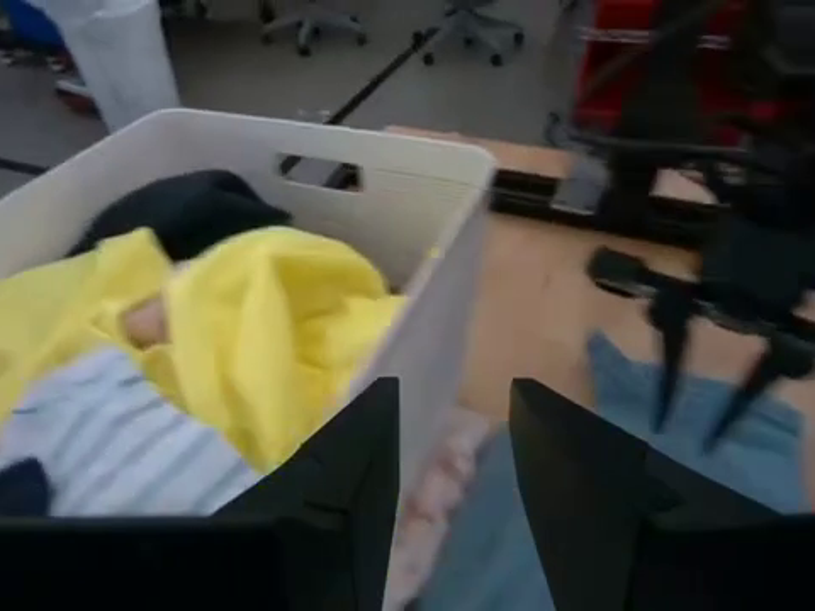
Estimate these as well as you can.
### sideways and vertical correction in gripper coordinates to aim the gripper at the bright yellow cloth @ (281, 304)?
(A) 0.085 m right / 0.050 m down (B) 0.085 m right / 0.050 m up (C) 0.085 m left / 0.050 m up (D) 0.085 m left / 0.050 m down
(D) 0.085 m left / 0.050 m down

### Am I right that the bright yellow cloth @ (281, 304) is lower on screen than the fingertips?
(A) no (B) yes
(A) no

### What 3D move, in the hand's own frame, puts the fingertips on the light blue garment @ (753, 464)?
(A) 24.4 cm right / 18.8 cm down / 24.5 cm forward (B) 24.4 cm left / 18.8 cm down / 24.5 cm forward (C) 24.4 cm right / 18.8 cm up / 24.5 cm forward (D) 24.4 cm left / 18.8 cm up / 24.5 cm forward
(A) 24.4 cm right / 18.8 cm down / 24.5 cm forward

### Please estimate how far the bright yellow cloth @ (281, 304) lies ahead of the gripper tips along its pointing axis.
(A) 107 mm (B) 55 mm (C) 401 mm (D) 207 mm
(D) 207 mm

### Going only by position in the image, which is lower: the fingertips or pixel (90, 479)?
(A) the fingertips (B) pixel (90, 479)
(B) pixel (90, 479)

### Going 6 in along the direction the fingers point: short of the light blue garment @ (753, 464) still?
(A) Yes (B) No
(A) Yes

